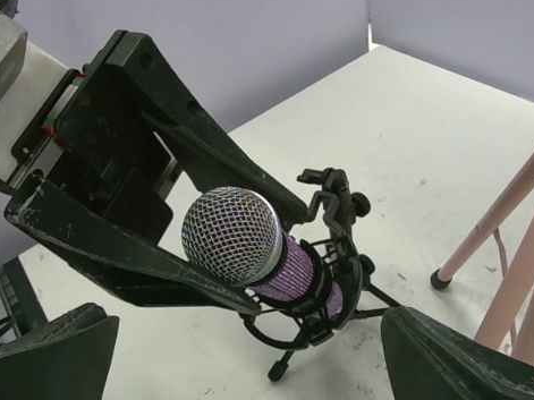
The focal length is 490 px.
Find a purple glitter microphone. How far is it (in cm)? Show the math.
Position in the image: (237, 244)
Endpoints: (232, 283), (272, 210)
Apparent size = √((272 - 232)² + (283 - 210)²) = 83 px
Real size ≈ 4.2 cm
Depth = focal length × real size / apparent size = 490 × 4.2 / 83 = 24.8 cm
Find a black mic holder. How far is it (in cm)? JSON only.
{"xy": [345, 204], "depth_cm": 38.6}
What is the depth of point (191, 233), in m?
0.244
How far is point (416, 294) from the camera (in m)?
0.519
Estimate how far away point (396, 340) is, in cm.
13.8
